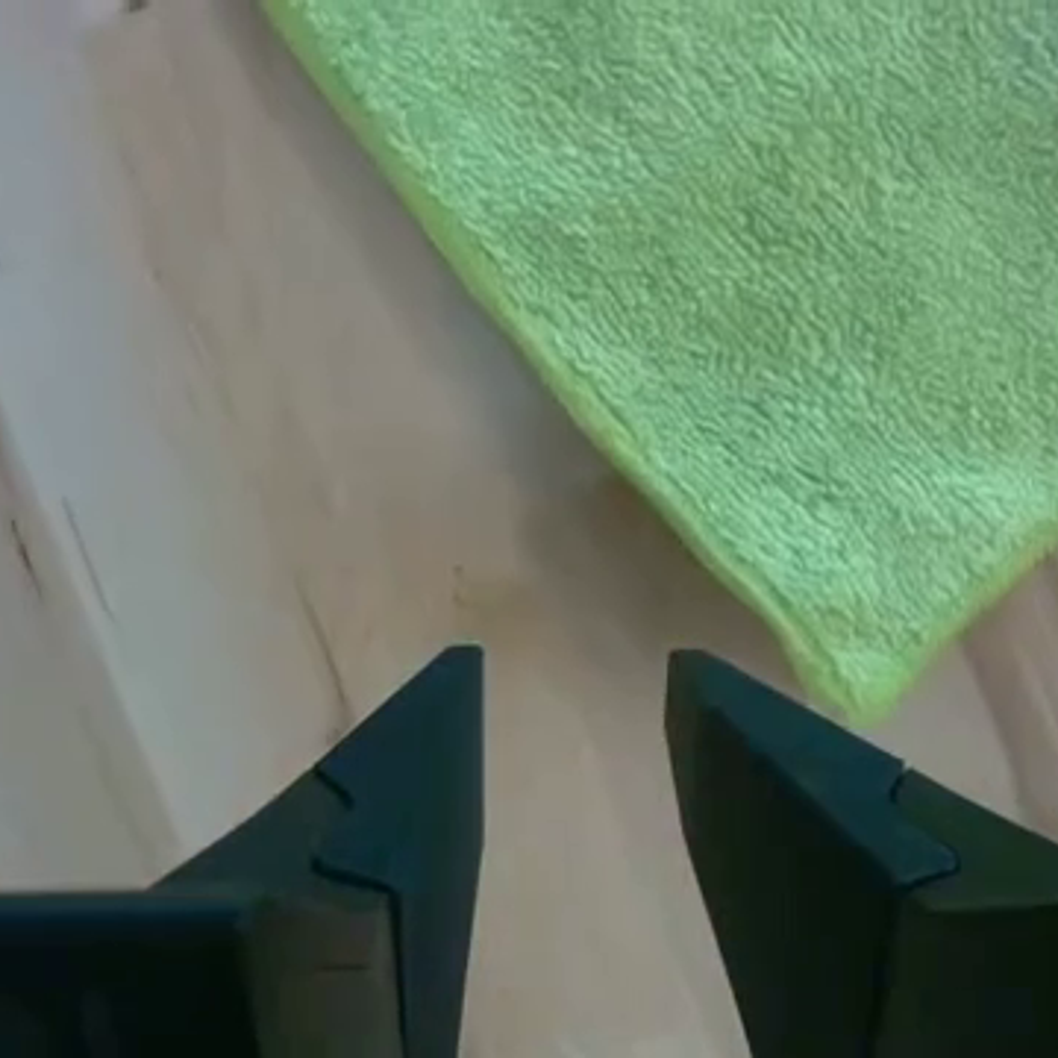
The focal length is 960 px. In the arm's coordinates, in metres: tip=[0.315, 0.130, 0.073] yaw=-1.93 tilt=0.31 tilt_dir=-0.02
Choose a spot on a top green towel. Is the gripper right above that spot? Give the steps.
Top green towel: pixel (897, 251)
Where the gripper would land: (605, 589)
Error right in the picture ~ 0.055 m
Error up in the picture ~ 0.067 m
Picture right, in the arm's axes = (cos(yaw), sin(yaw)) = (cos(-1.93), sin(-1.93)) = (-0.352, -0.936)
Picture up, in the arm's axes = (-sin(yaw), cos(yaw)) = (0.936, -0.352)
Move = error right * picture right + error up * picture up = 0.055 * (-0.352, -0.936) + 0.067 * (0.936, -0.352) = (0.043, -0.075) m
Goal = tip + move = (0.315, 0.130) + (0.043, -0.075) = (0.358, 0.055) m
Length of the move = sqrt(0.043**2 + (-0.075)**2) = 0.086 m
Lined up (within 0.02 m)? 0.086 >= 0.02, so no
